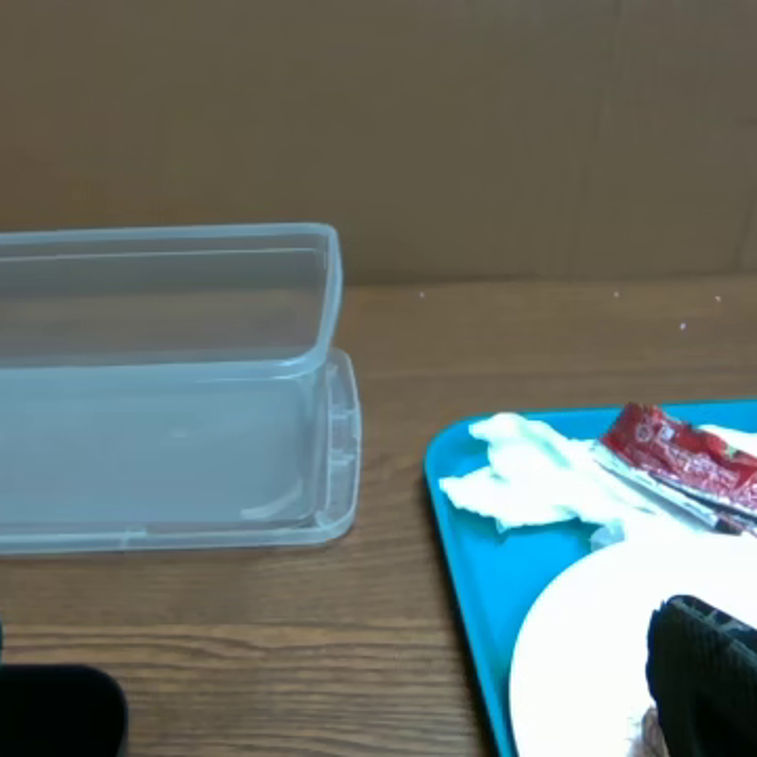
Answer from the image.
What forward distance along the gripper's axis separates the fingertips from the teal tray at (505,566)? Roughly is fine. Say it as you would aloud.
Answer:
one hundred seventy-four millimetres
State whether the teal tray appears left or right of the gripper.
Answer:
right
